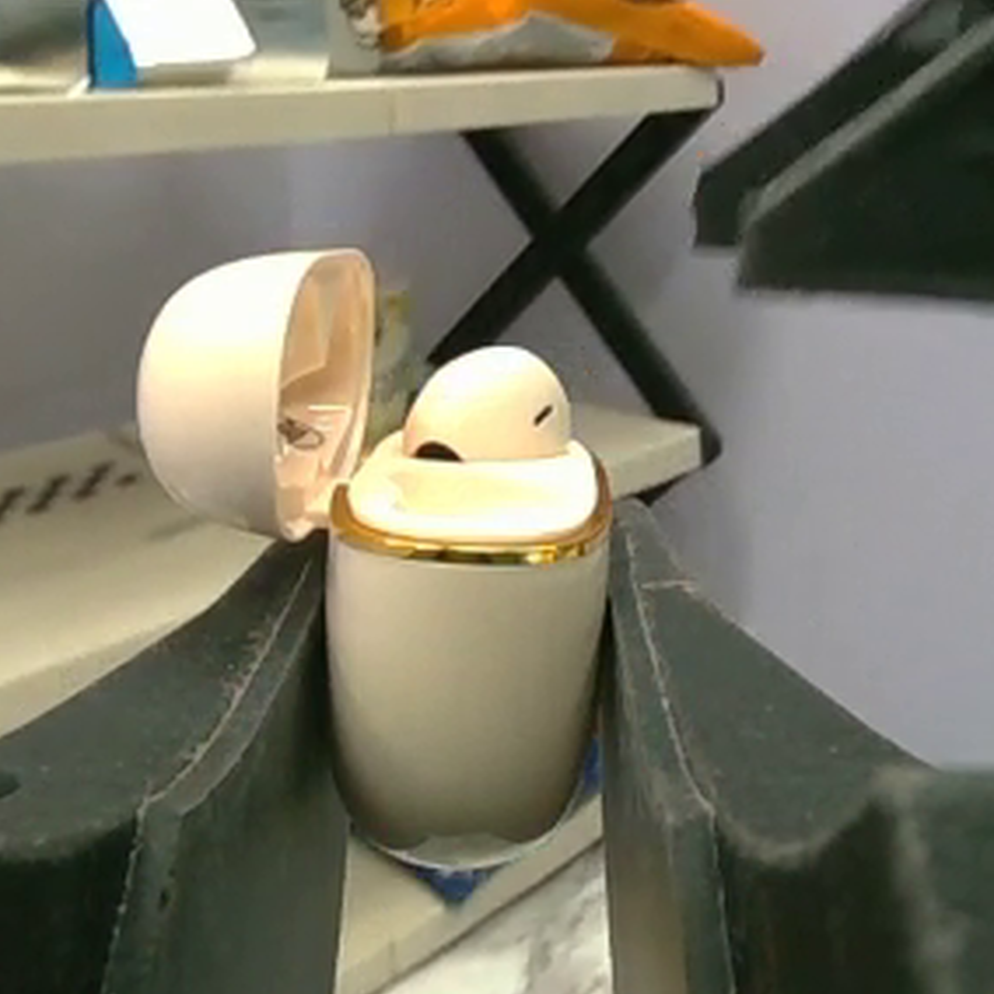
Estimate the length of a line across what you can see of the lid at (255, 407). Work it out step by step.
Physical size ≈ 2.3 cm
Opposite edges: (255, 257), (255, 530)
Size in the image = 530 − 257 = 273 px
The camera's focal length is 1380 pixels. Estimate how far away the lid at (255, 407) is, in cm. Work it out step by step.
Depth = focal length × physical size / size in the image = 1380 × 2.3 / 273 = 11.6 cm
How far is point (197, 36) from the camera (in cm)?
51.0
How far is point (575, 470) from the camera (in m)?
0.121
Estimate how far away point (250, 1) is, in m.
0.541
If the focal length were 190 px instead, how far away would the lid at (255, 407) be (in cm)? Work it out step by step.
Depth = focal length × physical size / size in the image = 190 × 2.3 / 273 = 1.6 cm
